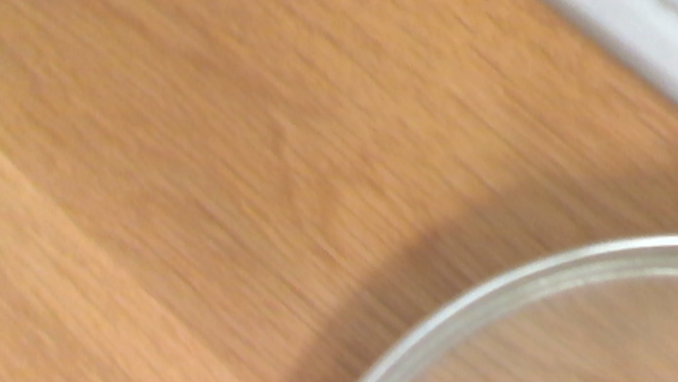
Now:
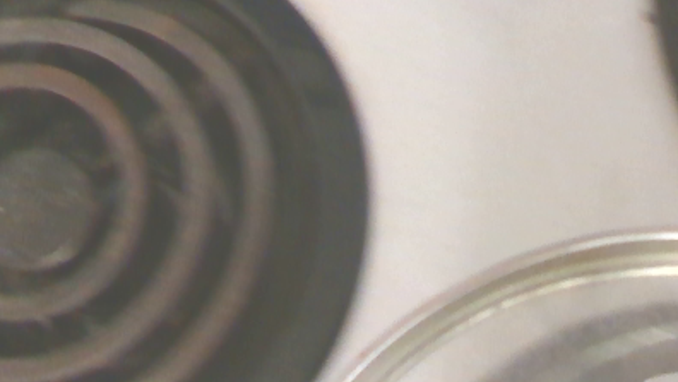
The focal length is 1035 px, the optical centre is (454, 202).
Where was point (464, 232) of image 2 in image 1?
out of view
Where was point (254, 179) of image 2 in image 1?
out of view
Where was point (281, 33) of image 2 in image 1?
out of view
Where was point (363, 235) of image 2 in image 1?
out of view
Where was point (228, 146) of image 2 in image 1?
out of view
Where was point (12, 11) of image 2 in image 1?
out of view
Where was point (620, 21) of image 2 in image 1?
out of view
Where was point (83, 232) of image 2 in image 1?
out of view
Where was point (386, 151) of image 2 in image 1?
out of view
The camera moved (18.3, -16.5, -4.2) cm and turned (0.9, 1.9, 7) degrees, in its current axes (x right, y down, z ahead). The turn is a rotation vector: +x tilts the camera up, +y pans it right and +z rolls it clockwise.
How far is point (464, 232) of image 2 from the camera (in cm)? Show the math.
In image 1: out of view, so can't triangulate
Depth by eye ~ 30.5 cm
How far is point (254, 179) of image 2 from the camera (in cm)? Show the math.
In image 1: out of view, so can't triangulate
Depth by eye ~ 30.6 cm
